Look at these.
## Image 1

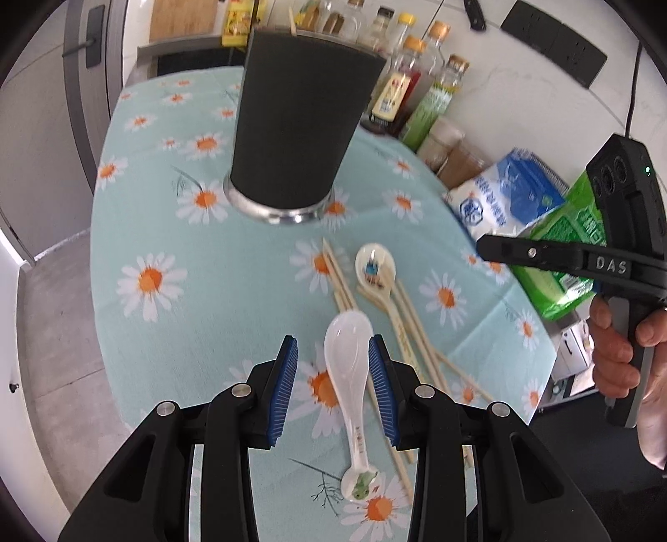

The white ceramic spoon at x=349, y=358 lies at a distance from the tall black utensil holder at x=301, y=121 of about 16.7 cm.
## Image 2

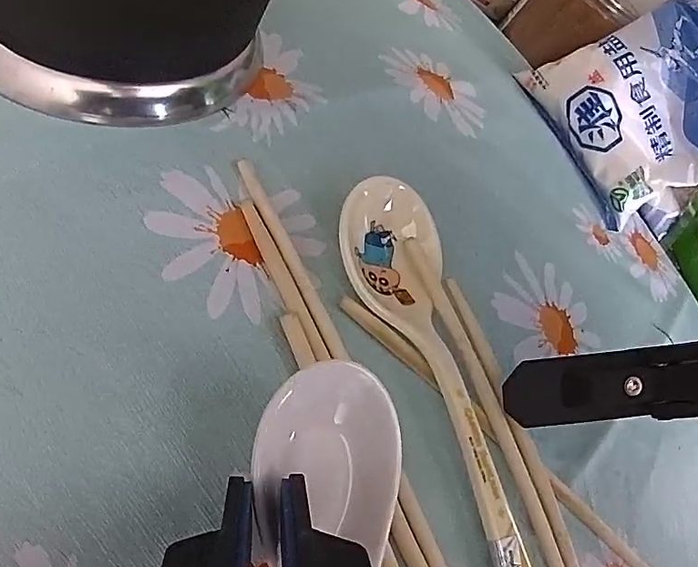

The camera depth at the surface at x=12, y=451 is 10.4 cm.
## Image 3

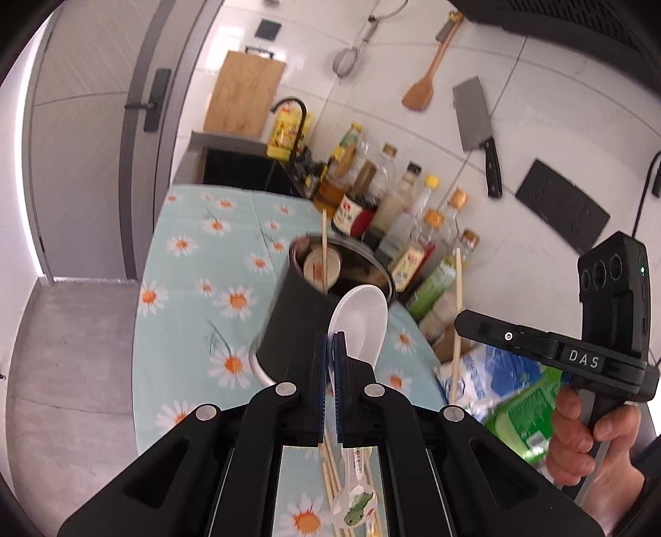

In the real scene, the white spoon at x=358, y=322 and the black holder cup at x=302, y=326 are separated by 7.8 cm, point to point.
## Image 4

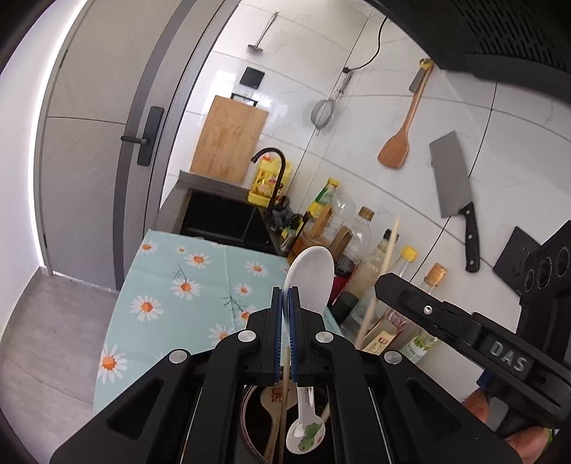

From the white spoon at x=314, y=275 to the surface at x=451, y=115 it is 51.8 cm.
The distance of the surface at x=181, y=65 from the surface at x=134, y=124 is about 34.1 cm.
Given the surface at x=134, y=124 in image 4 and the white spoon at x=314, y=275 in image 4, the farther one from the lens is the surface at x=134, y=124 in image 4.
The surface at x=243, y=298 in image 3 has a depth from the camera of 36.8 cm.
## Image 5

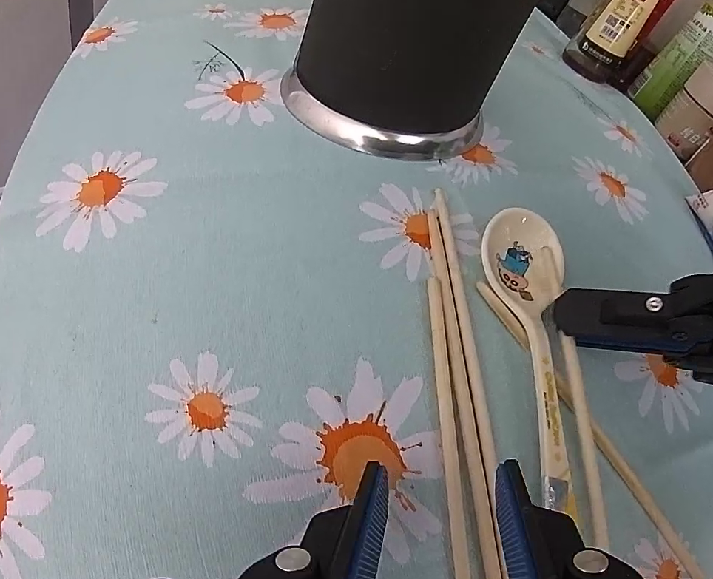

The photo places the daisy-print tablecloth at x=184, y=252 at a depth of 16.9 cm.
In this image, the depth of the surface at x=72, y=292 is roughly 15.1 cm.
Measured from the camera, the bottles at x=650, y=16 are 30.9 cm away.
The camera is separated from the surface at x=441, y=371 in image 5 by 15.8 cm.
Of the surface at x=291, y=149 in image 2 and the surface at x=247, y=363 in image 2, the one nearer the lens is the surface at x=247, y=363 in image 2.
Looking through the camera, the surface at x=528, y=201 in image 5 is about 22.8 cm away.
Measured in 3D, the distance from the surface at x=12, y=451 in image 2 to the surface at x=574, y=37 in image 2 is 36.6 cm.
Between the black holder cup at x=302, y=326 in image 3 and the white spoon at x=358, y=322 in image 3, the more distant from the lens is the black holder cup.
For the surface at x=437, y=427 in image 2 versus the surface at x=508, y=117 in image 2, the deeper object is the surface at x=508, y=117 in image 2.
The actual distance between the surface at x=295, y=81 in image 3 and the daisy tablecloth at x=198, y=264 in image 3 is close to 92.8 cm.
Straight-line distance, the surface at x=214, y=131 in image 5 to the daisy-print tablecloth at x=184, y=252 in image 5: 7.7 cm.
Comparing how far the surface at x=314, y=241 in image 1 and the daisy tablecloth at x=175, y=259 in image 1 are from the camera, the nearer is the daisy tablecloth at x=175, y=259 in image 1.
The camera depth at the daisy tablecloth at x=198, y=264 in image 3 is 37.7 cm.
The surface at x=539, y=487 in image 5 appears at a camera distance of 14.0 cm.
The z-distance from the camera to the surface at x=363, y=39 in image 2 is 26.2 cm.
